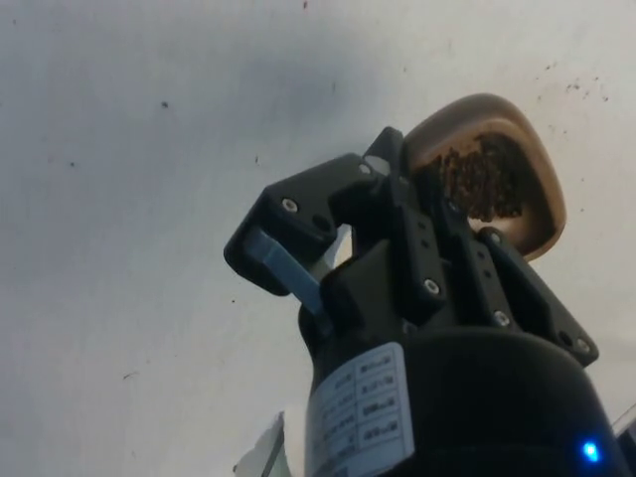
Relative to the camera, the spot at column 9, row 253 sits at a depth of 42.6 cm.
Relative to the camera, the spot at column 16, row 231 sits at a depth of 41.4 cm.
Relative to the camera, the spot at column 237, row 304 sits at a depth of 49.3 cm.
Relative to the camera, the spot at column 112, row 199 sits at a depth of 40.8 cm.
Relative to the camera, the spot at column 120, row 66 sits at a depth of 34.8 cm.
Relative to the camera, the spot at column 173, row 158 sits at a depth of 39.2 cm.
